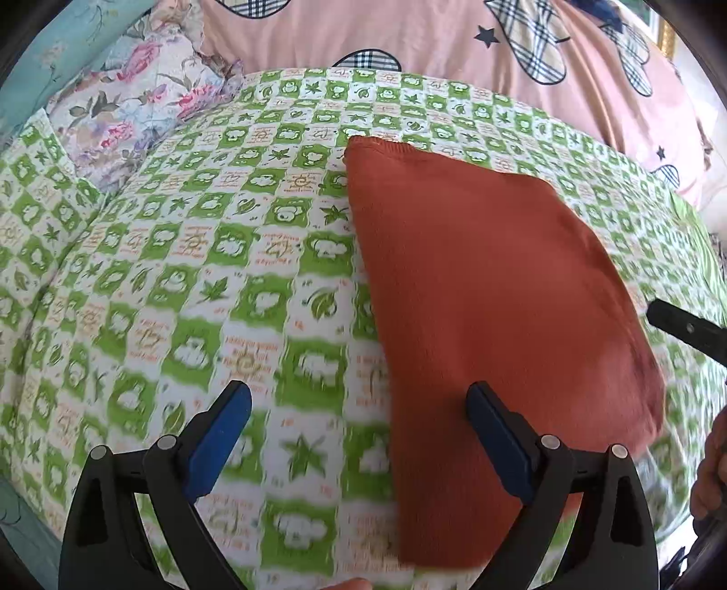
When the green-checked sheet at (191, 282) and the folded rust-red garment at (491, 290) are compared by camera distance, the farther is the green-checked sheet.
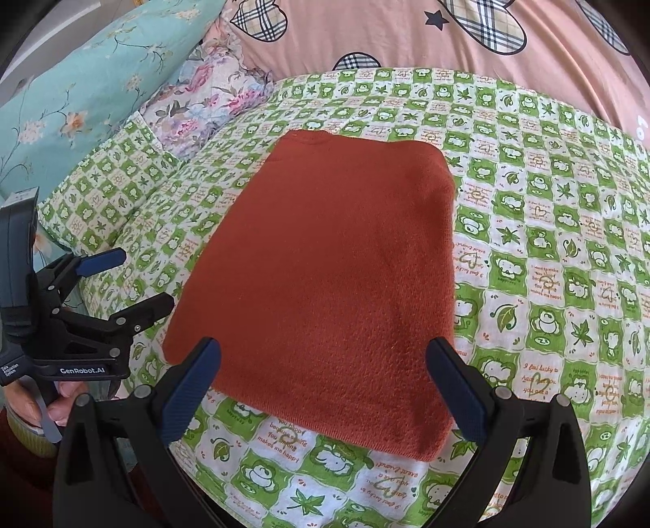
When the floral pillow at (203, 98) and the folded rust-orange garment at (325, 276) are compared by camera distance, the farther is the floral pillow.
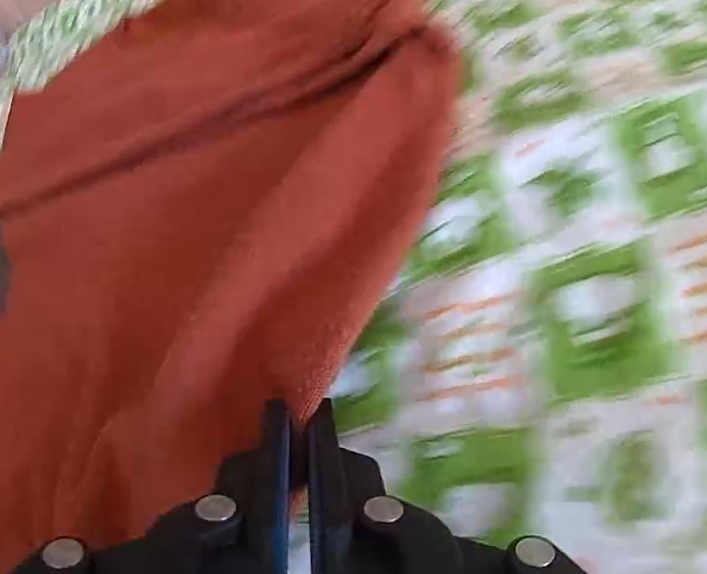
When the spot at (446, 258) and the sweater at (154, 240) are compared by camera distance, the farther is the sweater at (154, 240).
